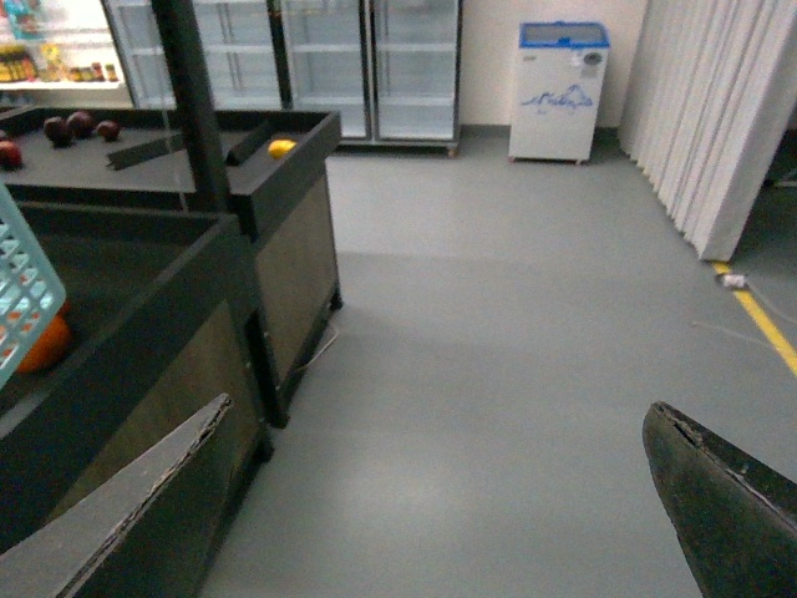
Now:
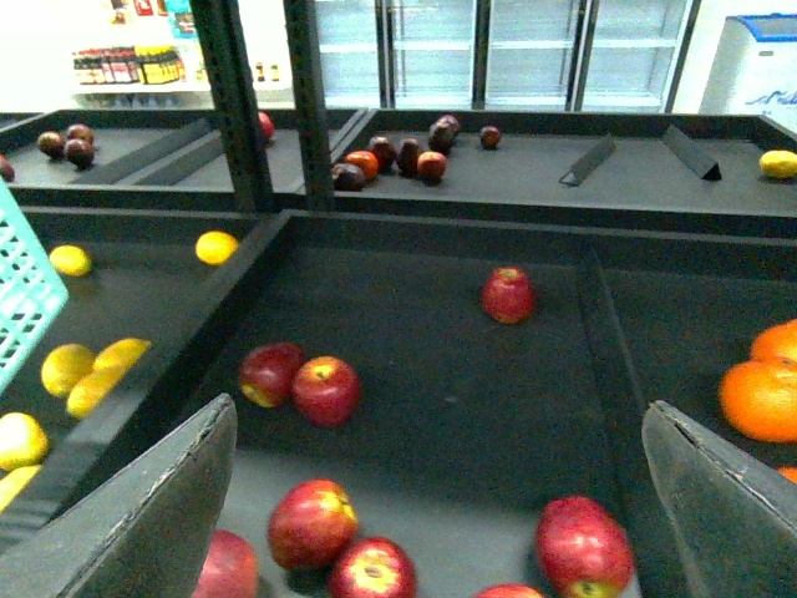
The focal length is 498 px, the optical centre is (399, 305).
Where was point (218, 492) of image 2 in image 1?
on the gripper
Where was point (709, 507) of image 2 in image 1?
on the gripper
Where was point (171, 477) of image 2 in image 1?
on the gripper
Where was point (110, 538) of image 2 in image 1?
on the gripper
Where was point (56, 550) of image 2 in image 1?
on the gripper
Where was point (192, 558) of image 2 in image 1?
on the gripper
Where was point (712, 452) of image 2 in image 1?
on the gripper
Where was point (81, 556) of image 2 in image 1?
on the gripper
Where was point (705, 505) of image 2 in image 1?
on the gripper
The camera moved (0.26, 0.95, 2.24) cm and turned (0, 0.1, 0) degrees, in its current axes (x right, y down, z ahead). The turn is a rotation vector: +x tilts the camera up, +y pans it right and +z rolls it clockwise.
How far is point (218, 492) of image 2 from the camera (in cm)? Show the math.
Match in image 1: it moves with the camera, so can't triangulate
Estimated depth ≈ 8.9 cm
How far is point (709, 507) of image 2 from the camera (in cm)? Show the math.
Match in image 1: it moves with the camera, so can't triangulate
Estimated depth ≈ 8.1 cm
